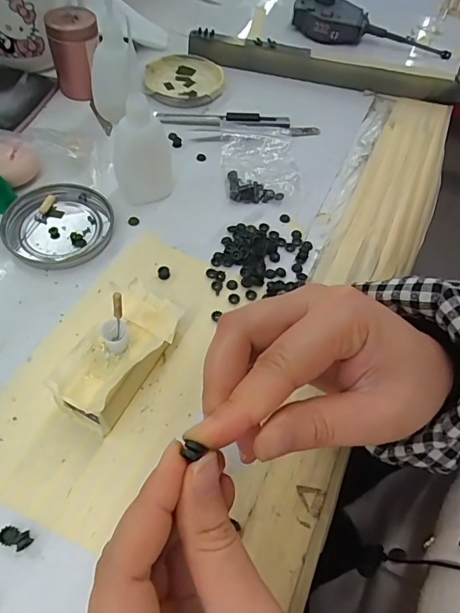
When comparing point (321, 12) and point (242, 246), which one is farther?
point (321, 12)

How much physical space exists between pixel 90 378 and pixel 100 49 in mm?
286

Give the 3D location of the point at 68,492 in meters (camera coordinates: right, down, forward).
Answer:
(-0.087, 0.100, 0.227)

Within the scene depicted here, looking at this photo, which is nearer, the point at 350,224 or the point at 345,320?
the point at 345,320

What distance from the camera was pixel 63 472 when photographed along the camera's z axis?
23.2 centimetres

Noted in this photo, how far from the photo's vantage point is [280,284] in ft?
1.022

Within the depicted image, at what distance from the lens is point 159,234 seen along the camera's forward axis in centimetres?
32.9

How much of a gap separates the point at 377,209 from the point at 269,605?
0.977 ft

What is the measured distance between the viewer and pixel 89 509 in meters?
0.223

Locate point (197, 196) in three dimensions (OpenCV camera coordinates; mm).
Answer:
(-27, -91, 356)

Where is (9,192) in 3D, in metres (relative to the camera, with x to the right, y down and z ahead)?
(-0.170, -0.088, 0.325)

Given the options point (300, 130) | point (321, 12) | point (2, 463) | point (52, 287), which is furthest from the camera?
point (321, 12)

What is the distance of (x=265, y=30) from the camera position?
0.538 metres

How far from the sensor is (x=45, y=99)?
406mm

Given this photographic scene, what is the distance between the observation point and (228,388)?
0.169 metres

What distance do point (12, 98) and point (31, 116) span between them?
0.103 feet

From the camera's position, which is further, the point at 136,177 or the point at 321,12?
the point at 321,12

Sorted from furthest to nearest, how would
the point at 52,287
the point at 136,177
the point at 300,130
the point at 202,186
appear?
the point at 300,130 → the point at 202,186 → the point at 136,177 → the point at 52,287

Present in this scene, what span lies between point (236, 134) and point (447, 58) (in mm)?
317

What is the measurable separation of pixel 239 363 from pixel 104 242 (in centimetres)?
19.2

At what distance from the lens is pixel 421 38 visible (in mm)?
537

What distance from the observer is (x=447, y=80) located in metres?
0.444

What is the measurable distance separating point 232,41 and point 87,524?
458 millimetres
